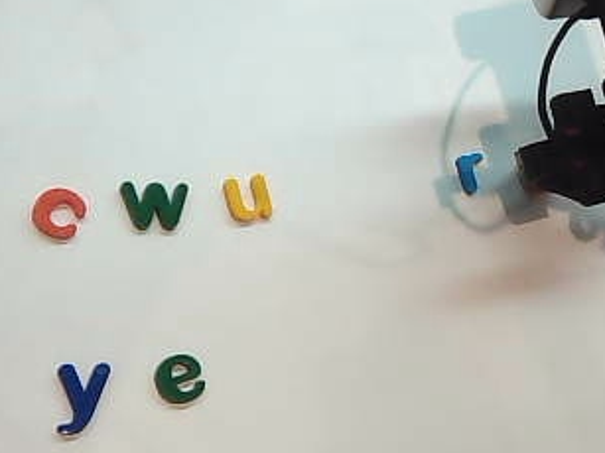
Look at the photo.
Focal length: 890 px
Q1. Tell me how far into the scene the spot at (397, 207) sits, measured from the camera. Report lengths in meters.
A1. 0.504m

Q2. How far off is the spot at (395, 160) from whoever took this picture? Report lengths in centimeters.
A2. 51.3cm

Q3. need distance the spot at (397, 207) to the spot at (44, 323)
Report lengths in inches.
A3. 7.8in

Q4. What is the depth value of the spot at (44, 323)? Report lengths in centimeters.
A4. 42.6cm

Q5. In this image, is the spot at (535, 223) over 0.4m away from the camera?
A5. yes

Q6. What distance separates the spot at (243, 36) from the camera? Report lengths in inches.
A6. 19.8in

